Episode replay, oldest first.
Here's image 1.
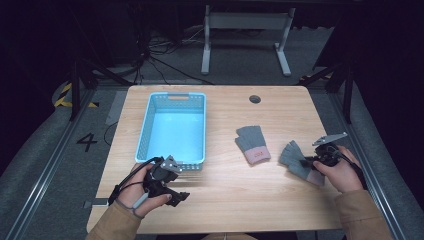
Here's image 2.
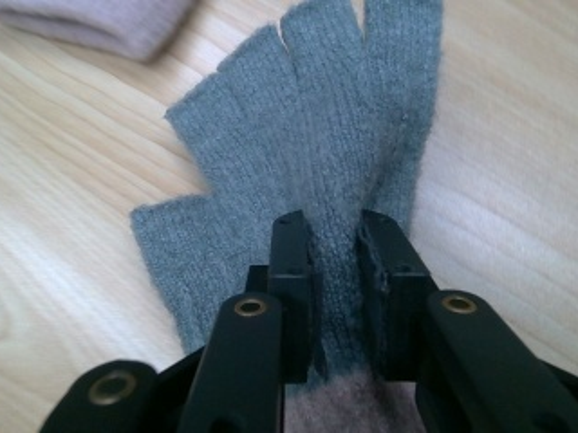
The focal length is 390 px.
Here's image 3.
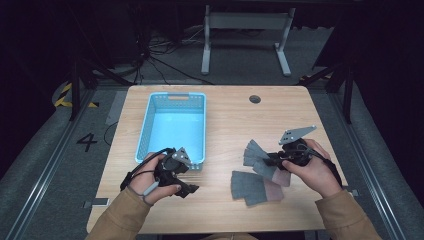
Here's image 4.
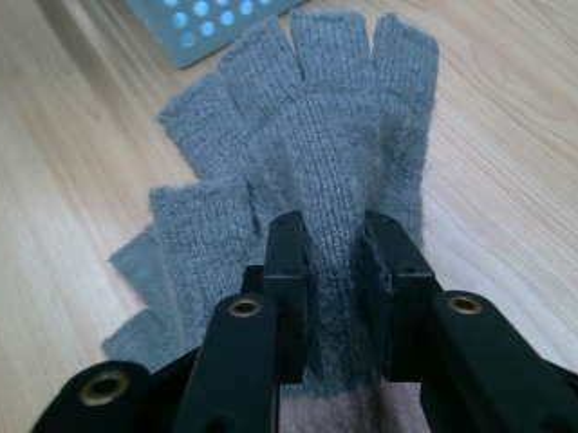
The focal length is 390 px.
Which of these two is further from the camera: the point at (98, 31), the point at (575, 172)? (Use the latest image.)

the point at (98, 31)

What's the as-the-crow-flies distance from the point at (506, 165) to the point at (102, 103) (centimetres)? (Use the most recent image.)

26.2 cm

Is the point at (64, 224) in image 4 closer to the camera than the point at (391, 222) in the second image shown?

no

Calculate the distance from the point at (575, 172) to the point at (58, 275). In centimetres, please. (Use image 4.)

30.0 cm

